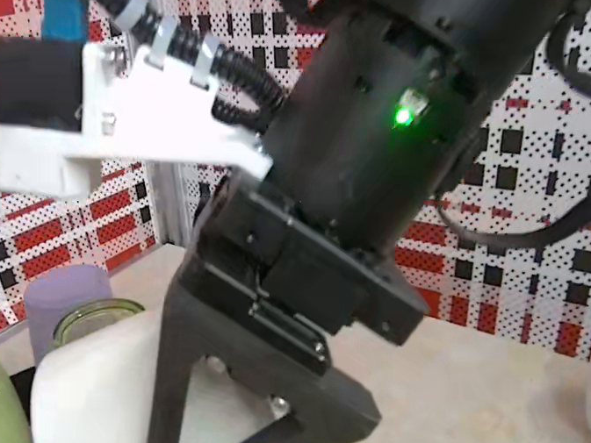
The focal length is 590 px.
(1) What distance separates the spot at pixel 509,431 from the camera, in cm?
Solution: 48.8 cm.
(2) What distance separates the spot at pixel 428,258 from the camera, in cm?
Solution: 69.6 cm.
(3) What distance separates the spot at pixel 370,56 from the camera, in cm?
Solution: 18.5 cm.
(4) What distance separates the spot at pixel 93,410 from the camera, in cm?
Solution: 18.8 cm.
(5) What distance separates the spot at pixel 410,118 from the camera, in cm?
Solution: 18.1 cm.
(6) What distance separates the spot at pixel 39,310 from the camera, in cm?
Solution: 39.1 cm.
